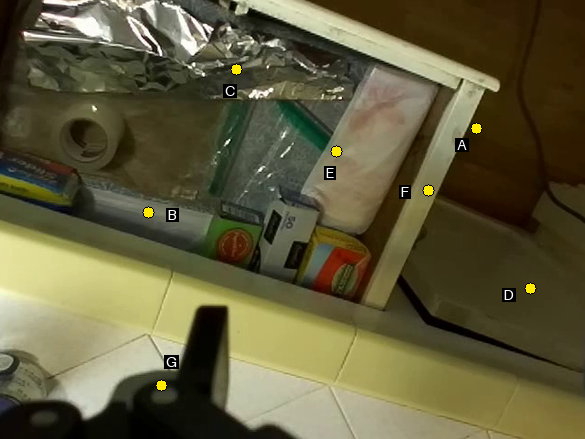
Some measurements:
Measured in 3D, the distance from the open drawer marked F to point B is 0.279 meters.
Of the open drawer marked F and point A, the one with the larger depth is point A.
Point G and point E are 0.570 meters apart.
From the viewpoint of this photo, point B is 0.683 meters away.
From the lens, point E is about 0.674 meters away.
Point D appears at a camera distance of 0.905 meters.
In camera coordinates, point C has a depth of 0.611 meters.
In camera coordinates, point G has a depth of 0.116 meters.
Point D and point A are 0.532 meters apart.
